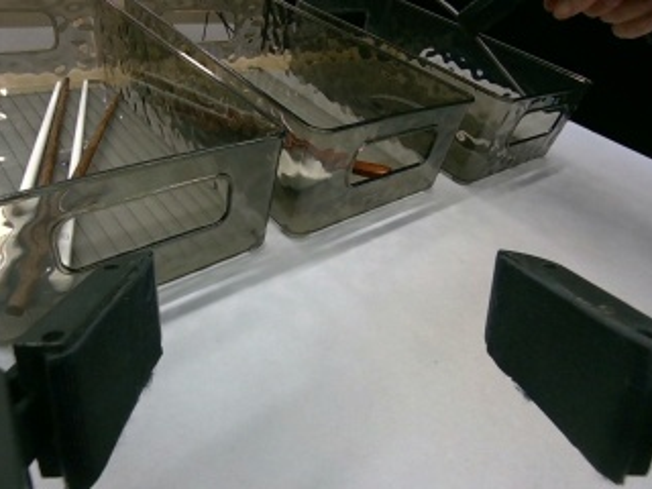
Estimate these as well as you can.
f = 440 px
viewer distance to the surface at (210, 88): 266mm
camera-to-surface at (441, 349) distance: 239mm
lens-to-surface at (343, 147) distance: 250mm
straight-line distance the surface at (210, 88) to the surface at (170, 351): 160mm
the surface at (430, 367) camera range: 228mm
distance from the surface at (351, 219) to the surface at (430, 367): 120mm
